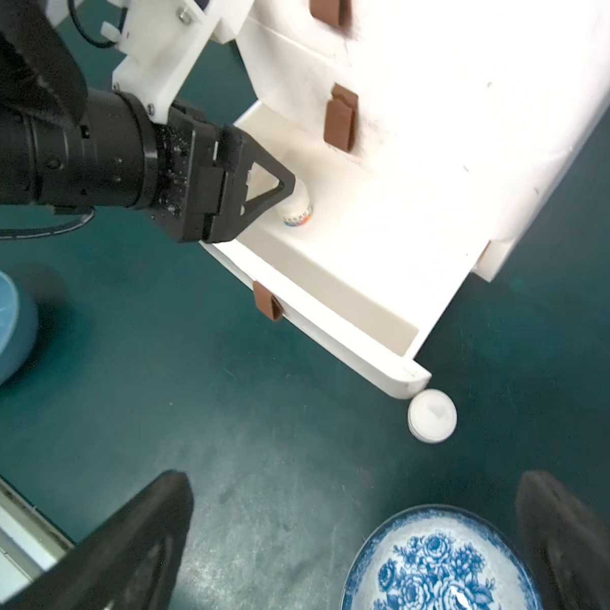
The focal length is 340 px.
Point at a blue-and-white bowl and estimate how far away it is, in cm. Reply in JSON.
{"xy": [437, 560], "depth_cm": 22.9}
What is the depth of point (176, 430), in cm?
29.2
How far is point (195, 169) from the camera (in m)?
0.202
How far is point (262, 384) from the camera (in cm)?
30.2
